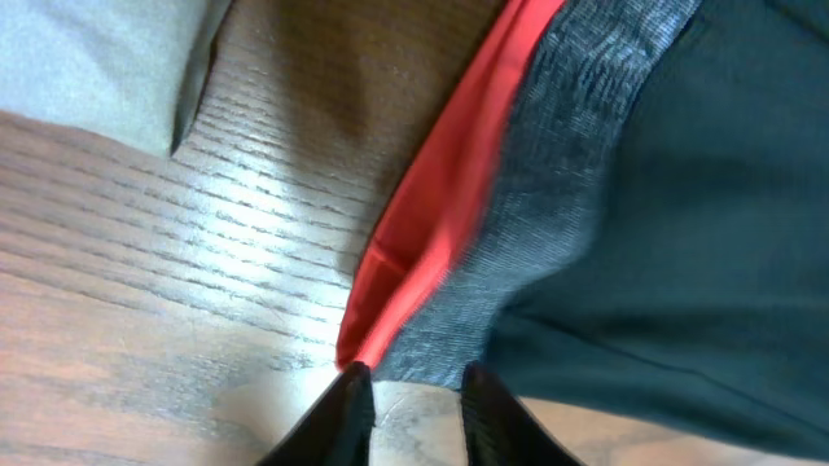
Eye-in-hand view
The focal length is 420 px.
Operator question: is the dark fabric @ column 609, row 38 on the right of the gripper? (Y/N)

Y

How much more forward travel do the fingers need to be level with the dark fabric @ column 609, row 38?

roughly 73 mm

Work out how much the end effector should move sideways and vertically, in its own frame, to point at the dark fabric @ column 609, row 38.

right: 60 mm and up: 70 mm

